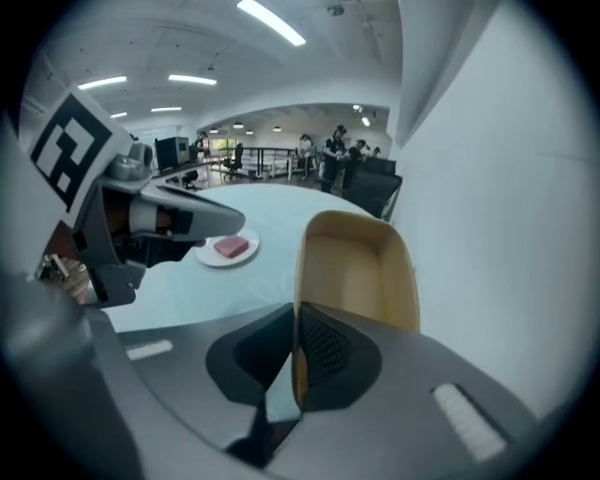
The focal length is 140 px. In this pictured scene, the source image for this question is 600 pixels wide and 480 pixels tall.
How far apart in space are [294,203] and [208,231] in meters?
0.52

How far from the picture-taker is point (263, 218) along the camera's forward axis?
478mm

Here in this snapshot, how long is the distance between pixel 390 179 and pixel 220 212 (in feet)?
4.85

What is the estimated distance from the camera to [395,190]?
1.14m

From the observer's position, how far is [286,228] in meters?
0.44

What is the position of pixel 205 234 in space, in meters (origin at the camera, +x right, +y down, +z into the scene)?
(-0.089, -0.002, 0.118)

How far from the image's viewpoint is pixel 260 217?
49.1 cm

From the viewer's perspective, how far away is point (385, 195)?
1202 mm

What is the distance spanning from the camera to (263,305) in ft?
0.74

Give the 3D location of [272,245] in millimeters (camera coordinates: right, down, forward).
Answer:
(-74, 21, 363)

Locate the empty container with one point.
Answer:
(357, 266)

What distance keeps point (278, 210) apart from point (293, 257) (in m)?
0.27

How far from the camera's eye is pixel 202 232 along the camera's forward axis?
4.53 inches

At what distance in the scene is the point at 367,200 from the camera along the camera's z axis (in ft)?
4.40

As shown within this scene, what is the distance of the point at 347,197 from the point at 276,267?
1.40 metres
